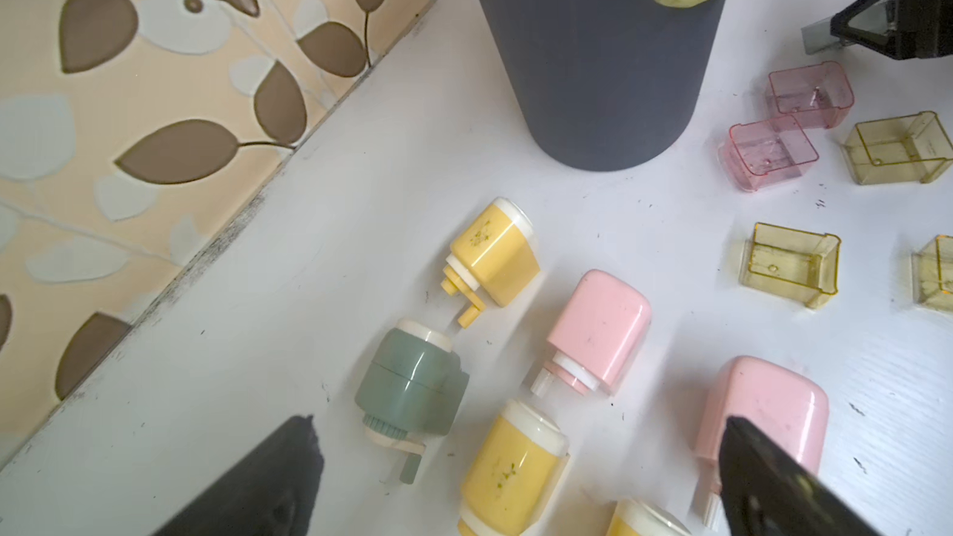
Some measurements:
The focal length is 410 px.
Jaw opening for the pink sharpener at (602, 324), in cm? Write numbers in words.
five centimetres
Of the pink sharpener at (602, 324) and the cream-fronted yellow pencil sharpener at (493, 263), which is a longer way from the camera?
the cream-fronted yellow pencil sharpener
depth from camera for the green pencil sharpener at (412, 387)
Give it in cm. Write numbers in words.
twenty-nine centimetres
